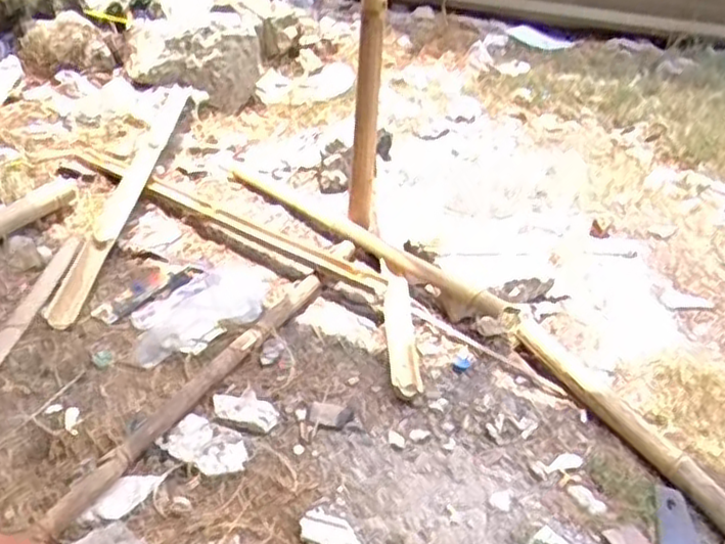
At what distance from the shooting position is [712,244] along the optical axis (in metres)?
1.506

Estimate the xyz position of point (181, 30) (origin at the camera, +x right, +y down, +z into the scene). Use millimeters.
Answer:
(-431, -575, 1802)

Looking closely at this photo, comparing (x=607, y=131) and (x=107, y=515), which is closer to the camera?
(x=107, y=515)

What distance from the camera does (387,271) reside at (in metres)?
1.360

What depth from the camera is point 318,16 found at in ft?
8.026

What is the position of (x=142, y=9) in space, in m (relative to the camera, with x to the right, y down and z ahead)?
(-0.602, -0.718, 2.072)

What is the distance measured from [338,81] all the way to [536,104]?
0.532 m

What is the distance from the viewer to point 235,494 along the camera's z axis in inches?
38.20

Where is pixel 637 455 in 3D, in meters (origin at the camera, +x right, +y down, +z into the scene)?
(0.386, 0.257, 1.062)

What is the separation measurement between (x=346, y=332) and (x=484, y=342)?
23.0cm

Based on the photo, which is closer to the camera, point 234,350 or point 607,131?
point 234,350

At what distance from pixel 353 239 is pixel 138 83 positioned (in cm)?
79.3

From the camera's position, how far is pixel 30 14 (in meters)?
1.935

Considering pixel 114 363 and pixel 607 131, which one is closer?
pixel 114 363

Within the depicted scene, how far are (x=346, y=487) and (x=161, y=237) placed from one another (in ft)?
2.200

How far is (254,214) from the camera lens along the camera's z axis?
1.547 m

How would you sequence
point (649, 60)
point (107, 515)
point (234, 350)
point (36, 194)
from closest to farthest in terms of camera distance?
point (107, 515)
point (234, 350)
point (36, 194)
point (649, 60)

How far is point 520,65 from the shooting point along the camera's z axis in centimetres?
215.7

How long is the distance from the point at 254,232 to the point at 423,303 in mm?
353

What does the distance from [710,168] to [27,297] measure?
144.5 centimetres

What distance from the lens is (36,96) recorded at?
1.820m

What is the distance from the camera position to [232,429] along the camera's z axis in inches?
41.12

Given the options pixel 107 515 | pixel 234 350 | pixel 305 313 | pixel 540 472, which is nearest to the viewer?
pixel 107 515
